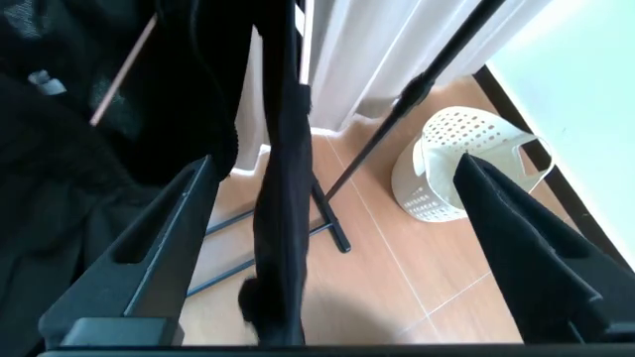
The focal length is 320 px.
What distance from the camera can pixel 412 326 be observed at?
1.162 m

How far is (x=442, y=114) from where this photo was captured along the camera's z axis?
3.621 feet

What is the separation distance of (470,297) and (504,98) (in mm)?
883

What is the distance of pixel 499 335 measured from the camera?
1193 mm

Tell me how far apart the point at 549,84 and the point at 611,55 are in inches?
8.48

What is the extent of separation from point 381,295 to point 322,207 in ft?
1.283

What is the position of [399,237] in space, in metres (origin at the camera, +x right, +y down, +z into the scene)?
(0.339, 0.233, 1.272)

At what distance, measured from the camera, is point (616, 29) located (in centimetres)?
100.1

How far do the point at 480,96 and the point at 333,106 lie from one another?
0.861 metres

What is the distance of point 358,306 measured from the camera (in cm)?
116.2

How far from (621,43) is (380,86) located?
2.507 feet

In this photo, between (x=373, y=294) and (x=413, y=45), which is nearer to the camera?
(x=413, y=45)

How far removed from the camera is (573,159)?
4.151 ft

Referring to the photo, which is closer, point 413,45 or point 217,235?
point 413,45

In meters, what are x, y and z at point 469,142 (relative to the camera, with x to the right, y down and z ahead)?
(0.601, -0.142, 1.229)

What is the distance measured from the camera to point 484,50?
125.6 cm

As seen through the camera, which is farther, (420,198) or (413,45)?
(420,198)

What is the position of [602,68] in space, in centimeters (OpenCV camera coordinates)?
(97.8, -37.3, 106.7)

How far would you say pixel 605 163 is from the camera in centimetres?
116.9

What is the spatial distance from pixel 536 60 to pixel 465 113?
440 millimetres

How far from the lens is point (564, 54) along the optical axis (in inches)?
45.52
